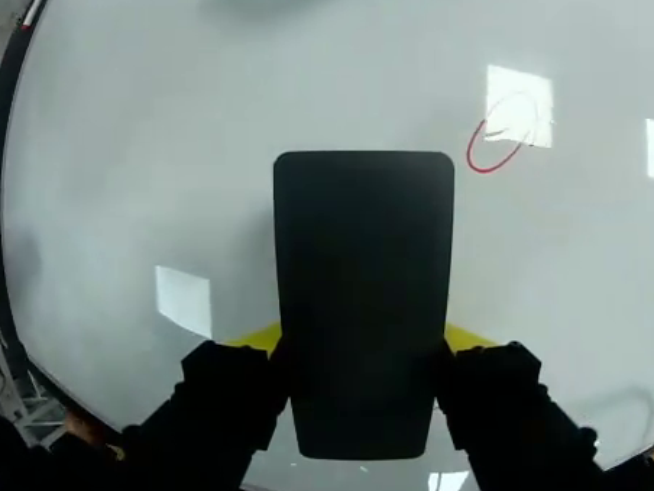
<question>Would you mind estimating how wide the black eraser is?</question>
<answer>roughly 1.9 inches</answer>
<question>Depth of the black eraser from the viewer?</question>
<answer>roughly 3.3 inches</answer>
